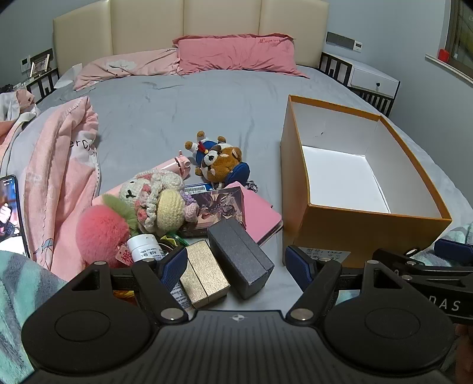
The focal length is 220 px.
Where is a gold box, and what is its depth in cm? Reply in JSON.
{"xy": [204, 272], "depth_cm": 21.3}
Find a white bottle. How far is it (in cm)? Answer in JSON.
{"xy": [145, 247], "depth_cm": 21.6}
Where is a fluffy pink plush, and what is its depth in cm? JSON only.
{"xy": [100, 230], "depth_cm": 21.9}
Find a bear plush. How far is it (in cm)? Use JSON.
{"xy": [222, 164], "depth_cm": 33.5}
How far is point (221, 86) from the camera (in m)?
0.744
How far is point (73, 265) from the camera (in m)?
0.215
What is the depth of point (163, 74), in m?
0.864
